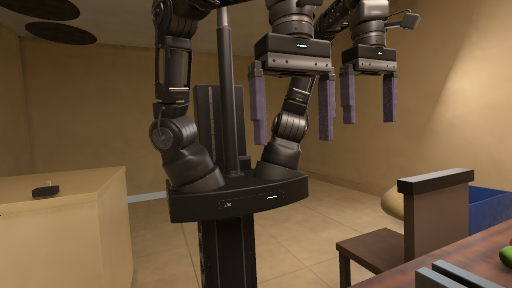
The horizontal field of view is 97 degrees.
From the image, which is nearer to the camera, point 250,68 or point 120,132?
point 250,68

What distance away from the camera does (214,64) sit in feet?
15.521

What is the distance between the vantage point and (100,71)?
395.1 centimetres

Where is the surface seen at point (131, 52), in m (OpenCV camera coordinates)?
(-2.253, -1.656, 4.128)

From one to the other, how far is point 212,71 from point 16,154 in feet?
10.973

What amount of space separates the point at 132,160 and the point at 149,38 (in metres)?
2.163

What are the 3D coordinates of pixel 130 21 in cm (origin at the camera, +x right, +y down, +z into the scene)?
(-179.1, -174.8, 325.5)

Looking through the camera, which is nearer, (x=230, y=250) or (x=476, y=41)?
(x=230, y=250)

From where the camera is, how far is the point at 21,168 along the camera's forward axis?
10.962ft

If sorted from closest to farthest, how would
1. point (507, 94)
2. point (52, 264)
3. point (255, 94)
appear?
point (255, 94) → point (52, 264) → point (507, 94)

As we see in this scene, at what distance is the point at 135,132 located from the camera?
4.194m

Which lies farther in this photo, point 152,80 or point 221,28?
point 152,80

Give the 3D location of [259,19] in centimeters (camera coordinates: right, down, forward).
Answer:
(5.2, -185.1, 339.1)

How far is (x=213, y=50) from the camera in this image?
4.563 m

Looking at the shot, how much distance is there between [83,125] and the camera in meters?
3.879

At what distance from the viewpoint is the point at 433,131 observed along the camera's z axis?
2.740 meters

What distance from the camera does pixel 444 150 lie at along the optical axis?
264.8 centimetres

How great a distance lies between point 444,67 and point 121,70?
4801 millimetres

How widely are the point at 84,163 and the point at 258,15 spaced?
3735mm

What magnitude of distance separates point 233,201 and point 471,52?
10.103ft

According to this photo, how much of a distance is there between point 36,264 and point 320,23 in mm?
1337

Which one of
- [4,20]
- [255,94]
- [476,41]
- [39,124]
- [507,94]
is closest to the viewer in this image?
[255,94]

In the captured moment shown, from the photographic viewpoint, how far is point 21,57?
11.612 ft
